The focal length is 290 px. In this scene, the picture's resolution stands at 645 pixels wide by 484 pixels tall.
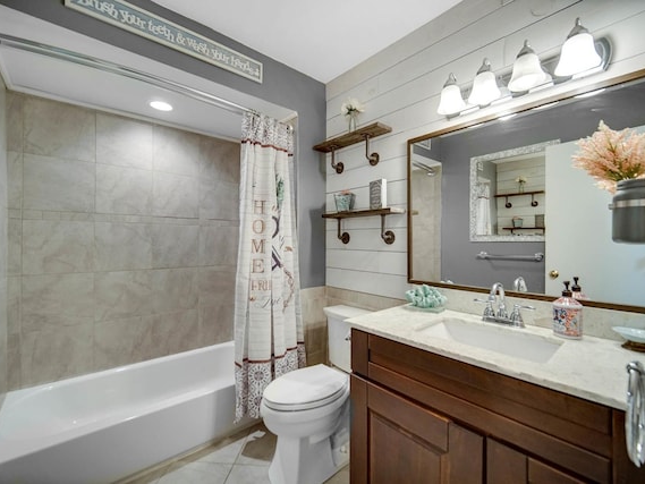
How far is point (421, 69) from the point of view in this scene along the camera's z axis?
5.48 feet

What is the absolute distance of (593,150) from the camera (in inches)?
37.4

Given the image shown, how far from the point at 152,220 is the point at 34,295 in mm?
824

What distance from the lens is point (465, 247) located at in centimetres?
148

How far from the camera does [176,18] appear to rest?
1565mm

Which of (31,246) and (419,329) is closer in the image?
(419,329)

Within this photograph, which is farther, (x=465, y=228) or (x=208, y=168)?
(x=208, y=168)

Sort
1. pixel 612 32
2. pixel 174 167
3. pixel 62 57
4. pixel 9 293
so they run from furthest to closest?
pixel 174 167 → pixel 9 293 → pixel 62 57 → pixel 612 32

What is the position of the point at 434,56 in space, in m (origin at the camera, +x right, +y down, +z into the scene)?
(0.63, -1.05, 1.61)

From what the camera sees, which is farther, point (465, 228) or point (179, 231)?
point (179, 231)

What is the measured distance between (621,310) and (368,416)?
1.04 meters

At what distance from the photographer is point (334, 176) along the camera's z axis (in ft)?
7.21

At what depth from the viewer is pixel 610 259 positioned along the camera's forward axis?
1.08 m

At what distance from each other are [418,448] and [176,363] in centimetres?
198

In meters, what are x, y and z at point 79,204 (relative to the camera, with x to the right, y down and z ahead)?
(-1.65, -0.25, 1.95)

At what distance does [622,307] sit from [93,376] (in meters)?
2.91

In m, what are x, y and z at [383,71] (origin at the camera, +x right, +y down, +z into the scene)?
(0.40, -1.11, 1.87)

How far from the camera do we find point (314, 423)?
140 cm

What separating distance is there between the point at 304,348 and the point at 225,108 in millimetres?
1691

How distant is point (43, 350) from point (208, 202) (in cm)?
147

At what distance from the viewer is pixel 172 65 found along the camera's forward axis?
156cm

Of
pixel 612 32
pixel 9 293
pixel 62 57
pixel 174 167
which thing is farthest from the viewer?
pixel 174 167

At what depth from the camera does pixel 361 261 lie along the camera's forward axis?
6.58ft
